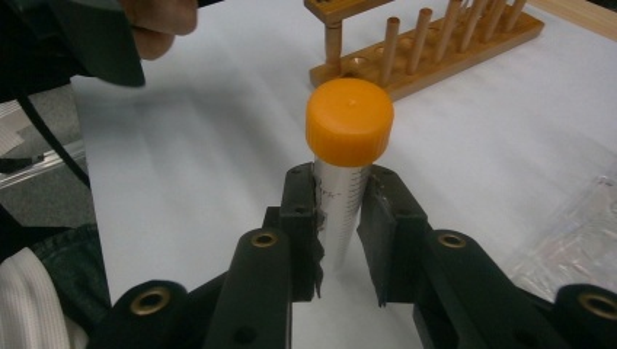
When you look at this picture and think about how far things are from the camera, which would you say is nearer, the surface at (489, 137) or the surface at (590, 210)?
The surface at (590, 210)
Which is closest to the camera between the surface at (290, 47) and the surface at (530, 76)?
The surface at (530, 76)
What's the camera's distance to the surface at (189, 98)?
Roughly 31.2 cm
What's the depth to the surface at (181, 87)?
Roughly 32.3 cm
